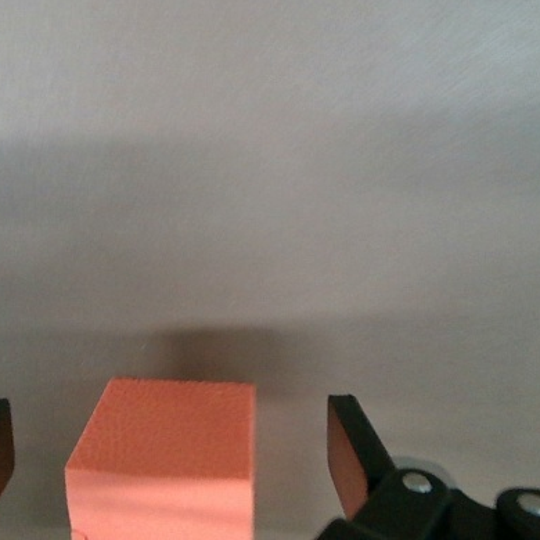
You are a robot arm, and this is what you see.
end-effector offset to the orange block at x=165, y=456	Left: 3 mm; down: 20 mm; forward: 6 mm
